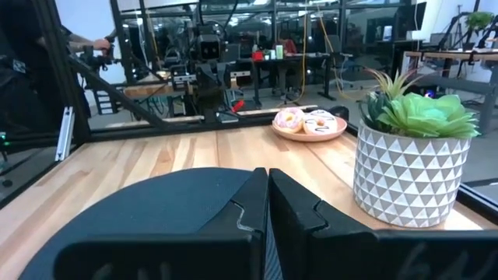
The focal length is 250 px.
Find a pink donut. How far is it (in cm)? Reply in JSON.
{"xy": [288, 120], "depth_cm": 67.7}
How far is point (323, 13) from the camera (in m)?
4.326
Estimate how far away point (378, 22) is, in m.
4.273
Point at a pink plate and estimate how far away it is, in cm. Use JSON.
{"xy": [299, 136], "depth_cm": 61.8}
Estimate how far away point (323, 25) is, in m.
4.347
